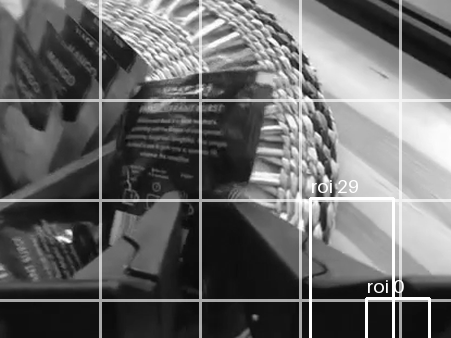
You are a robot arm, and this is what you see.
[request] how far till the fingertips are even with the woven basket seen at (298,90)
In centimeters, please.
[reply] I'd say 12 cm.
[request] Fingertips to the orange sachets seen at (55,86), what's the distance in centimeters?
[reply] Something like 9 cm.
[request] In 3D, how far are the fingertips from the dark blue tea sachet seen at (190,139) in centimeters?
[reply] Something like 2 cm.
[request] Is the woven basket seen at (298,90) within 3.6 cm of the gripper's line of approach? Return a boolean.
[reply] False
